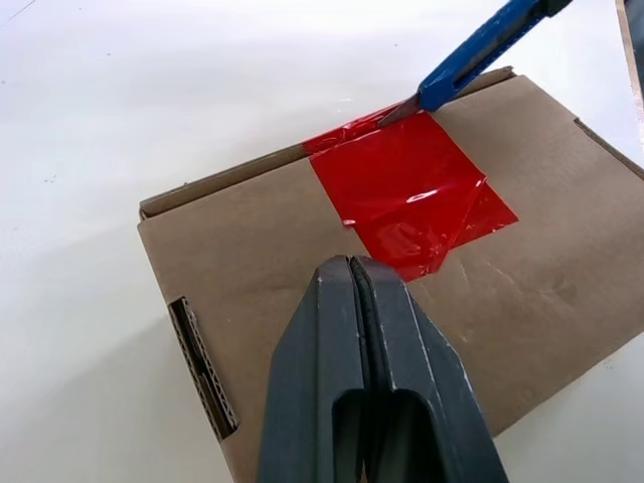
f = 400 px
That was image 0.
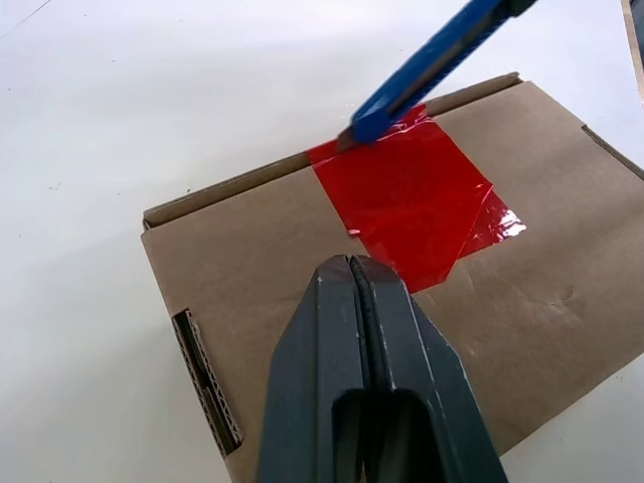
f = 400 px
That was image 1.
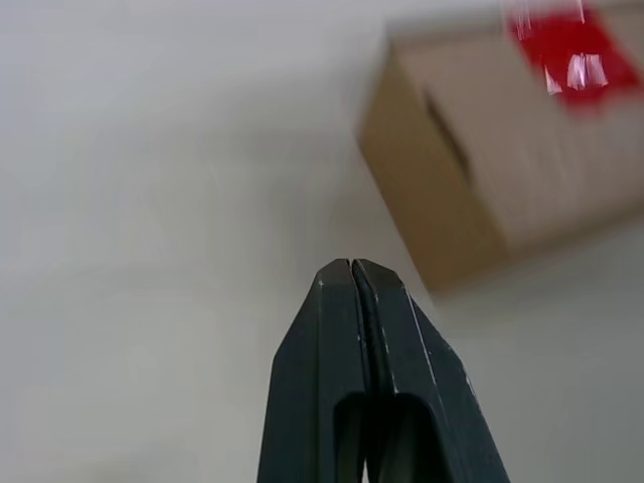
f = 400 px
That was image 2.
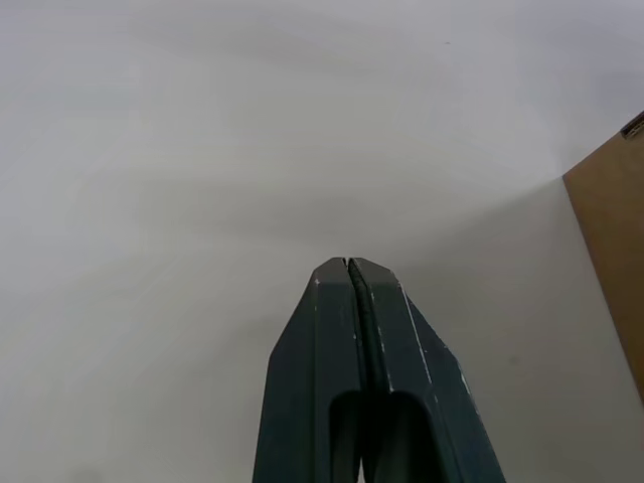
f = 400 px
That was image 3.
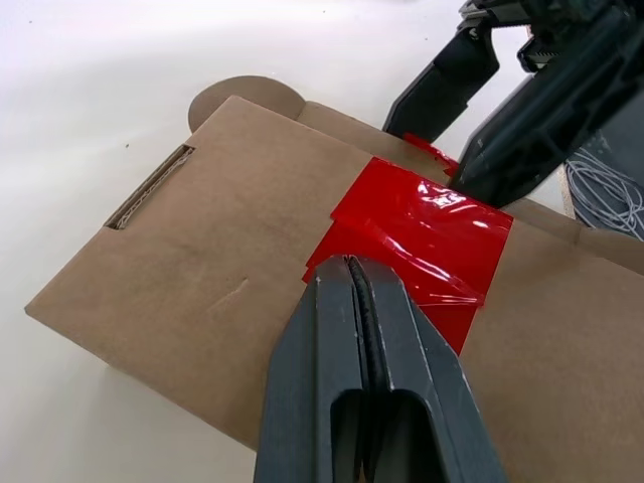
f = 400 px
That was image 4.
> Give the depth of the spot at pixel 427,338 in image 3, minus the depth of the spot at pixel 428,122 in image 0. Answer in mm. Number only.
-82
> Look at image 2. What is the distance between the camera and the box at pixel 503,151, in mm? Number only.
134
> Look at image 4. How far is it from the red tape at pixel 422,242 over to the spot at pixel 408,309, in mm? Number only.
43
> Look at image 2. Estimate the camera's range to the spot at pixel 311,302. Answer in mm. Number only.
72
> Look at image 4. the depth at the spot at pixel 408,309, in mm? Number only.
69
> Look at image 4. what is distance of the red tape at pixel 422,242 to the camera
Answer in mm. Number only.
108
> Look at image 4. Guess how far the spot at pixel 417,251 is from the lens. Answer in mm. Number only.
107
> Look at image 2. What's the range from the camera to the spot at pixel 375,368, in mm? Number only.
61
